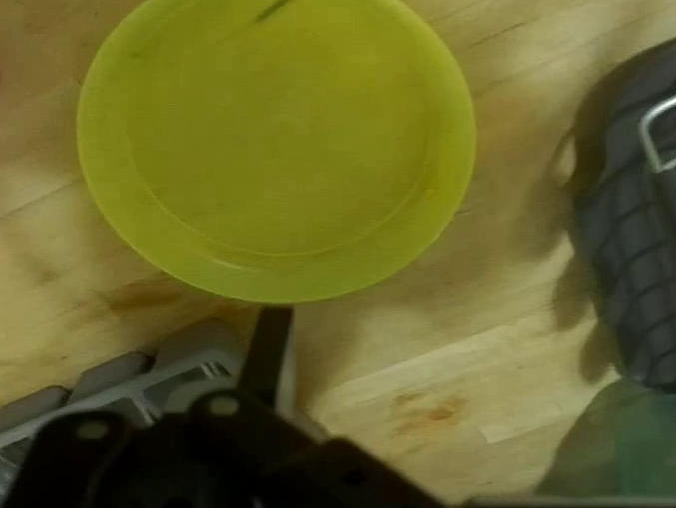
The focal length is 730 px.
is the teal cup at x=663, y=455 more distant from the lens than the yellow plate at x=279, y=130 Yes.
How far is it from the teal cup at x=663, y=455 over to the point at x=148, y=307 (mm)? Looks like 310 mm.
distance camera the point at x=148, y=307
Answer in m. About 0.430 m from the camera.
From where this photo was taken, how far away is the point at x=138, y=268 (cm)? Somewhere near 41.0 cm.
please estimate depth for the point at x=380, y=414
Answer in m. Looks like 0.508 m.
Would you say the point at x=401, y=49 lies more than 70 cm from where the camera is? No.
